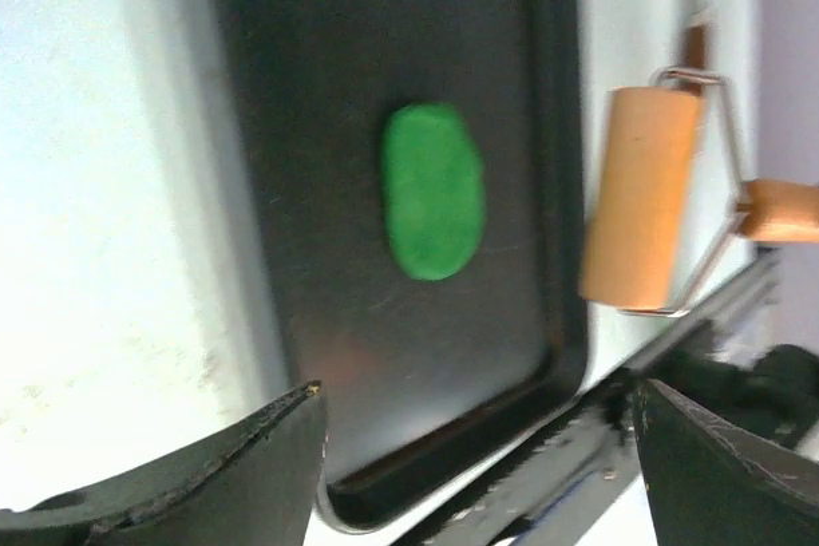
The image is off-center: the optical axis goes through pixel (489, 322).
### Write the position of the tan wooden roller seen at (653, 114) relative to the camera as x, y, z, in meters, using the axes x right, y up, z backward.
(0.070, 0.089, -0.246)

